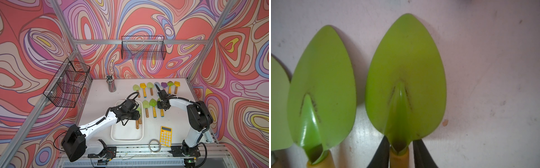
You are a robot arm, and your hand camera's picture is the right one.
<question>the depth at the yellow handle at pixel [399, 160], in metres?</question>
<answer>The yellow handle at pixel [399, 160] sits about 0.074 metres away.</answer>
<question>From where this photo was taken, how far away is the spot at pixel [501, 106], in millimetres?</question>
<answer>Depth: 101 millimetres.</answer>
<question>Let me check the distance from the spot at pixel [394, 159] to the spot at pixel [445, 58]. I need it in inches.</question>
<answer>3.8 inches</answer>
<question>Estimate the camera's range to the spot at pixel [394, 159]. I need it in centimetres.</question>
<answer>It's 7.4 centimetres away.</answer>
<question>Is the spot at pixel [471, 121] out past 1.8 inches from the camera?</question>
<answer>yes</answer>
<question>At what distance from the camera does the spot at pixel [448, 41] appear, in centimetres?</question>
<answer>9.1 centimetres or so.</answer>
